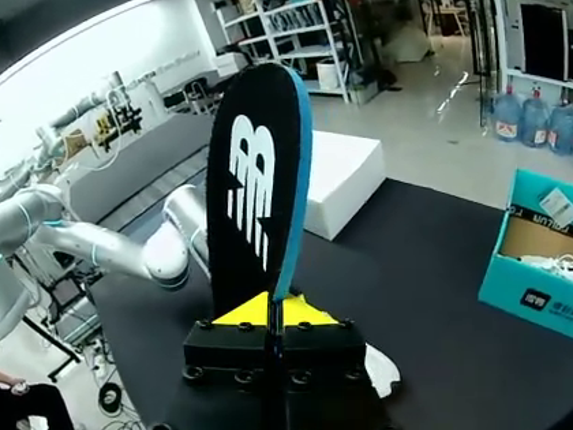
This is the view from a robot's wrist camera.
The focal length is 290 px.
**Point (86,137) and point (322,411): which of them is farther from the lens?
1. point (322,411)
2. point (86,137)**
2

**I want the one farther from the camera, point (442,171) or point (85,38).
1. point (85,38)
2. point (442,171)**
1

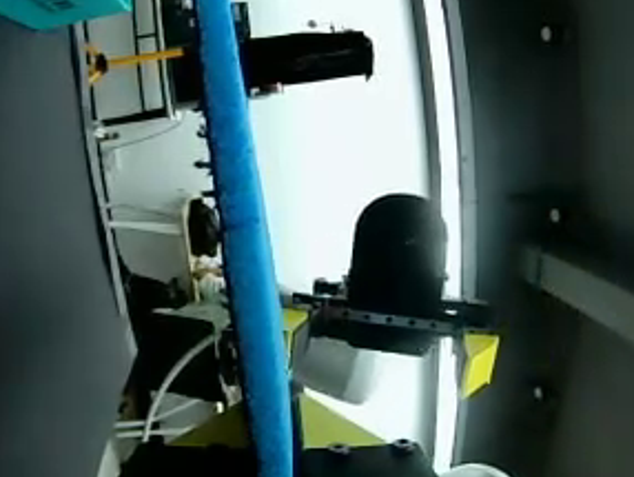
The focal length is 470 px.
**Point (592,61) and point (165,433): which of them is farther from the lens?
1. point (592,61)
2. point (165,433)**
2

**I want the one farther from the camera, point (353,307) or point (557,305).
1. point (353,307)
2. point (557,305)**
2

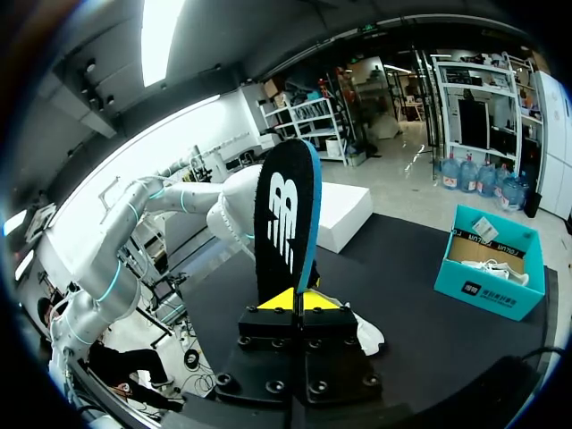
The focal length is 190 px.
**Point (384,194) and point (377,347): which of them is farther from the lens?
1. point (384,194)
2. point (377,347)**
1

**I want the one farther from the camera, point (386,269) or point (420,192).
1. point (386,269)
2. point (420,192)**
2

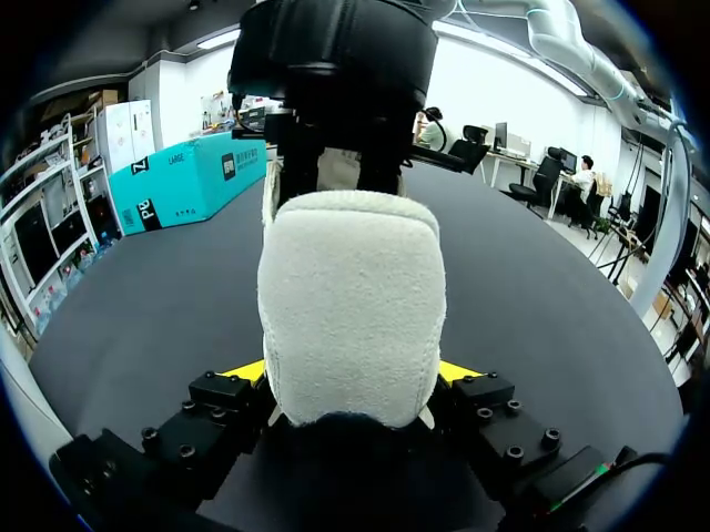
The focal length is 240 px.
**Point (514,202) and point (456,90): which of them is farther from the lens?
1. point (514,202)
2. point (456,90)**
2

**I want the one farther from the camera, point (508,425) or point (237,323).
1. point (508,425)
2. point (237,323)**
2

